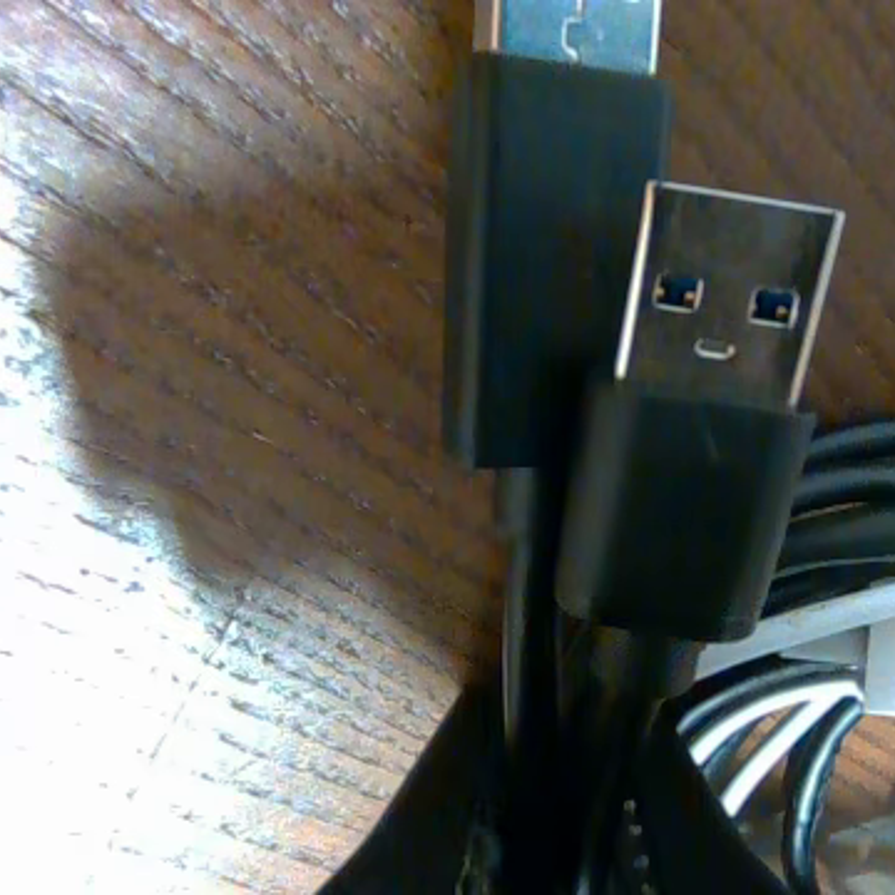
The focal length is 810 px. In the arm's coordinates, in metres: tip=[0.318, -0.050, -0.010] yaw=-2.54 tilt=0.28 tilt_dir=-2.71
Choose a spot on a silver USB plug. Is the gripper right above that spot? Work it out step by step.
Silver USB plug: at (737, 249)
Going straight down, the gripper lands at: (549, 735)
Offset right in the picture ≈ 0.009 m
Offset up in the picture ≈ 0.061 m
Picture right, in the arm's axes = (cos(yaw), sin(yaw)) = (cos(-2.54), sin(-2.54)) = (-0.824, -0.566)
Picture up, in the arm's axes = (-sin(yaw), cos(yaw)) = (0.566, -0.824)
Move = offset right × picture right + offset up × picture up = 0.009 × (-0.824, -0.566) + 0.061 × (0.566, -0.824) = (0.027, -0.055) m
Goal = tip + move = (0.318, -0.050) + (0.027, -0.055) = (0.345, -0.105) m
Length of the move = √(0.027² + (-0.055)²) = 0.061 m
Lined up (within 0.02 m)? 0.061 ≥ 0.02, so no
